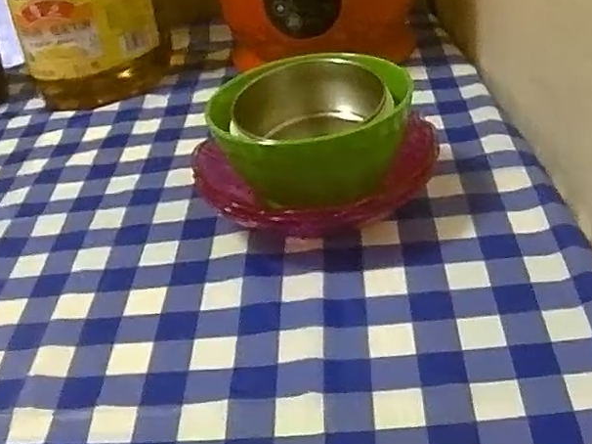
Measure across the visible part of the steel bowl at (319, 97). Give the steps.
Real size ≈ 11.5 cm
Opposite edges: (232, 109), (387, 87)
Size in the image = √((387 - 232)² + (109 - 87)²) = 157 px
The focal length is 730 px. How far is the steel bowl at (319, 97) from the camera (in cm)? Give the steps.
Distance from the camera = focal length · real size / size in the image = 730 · 11.5 / 157 = 53.5 cm
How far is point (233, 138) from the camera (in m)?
0.471
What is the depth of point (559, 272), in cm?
47.3
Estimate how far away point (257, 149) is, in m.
0.466
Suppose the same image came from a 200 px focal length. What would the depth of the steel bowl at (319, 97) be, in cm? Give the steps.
Distance from the camera = focal length · real size / size in the image = 200 · 11.5 / 157 = 14.6 cm
